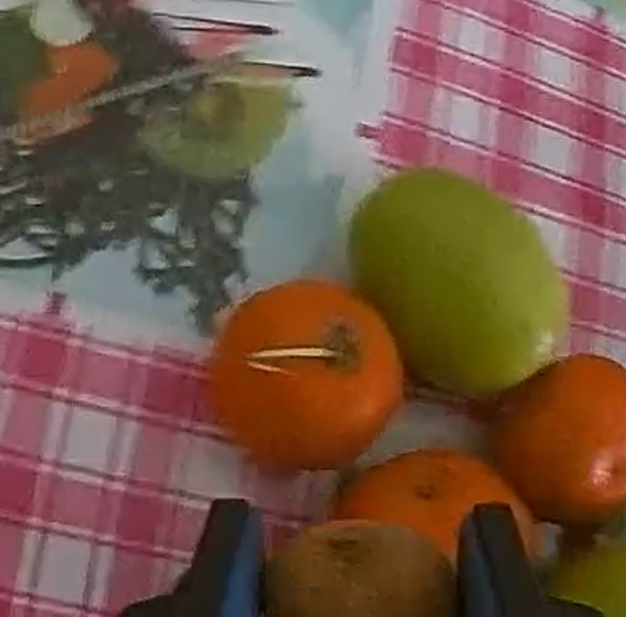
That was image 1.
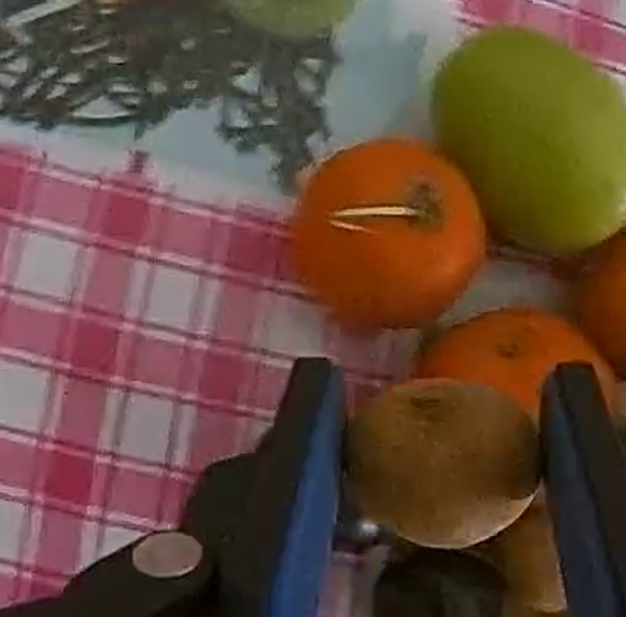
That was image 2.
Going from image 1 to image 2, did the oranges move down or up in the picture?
up

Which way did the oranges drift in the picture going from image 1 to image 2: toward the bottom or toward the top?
toward the top

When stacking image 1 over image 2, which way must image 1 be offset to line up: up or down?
up

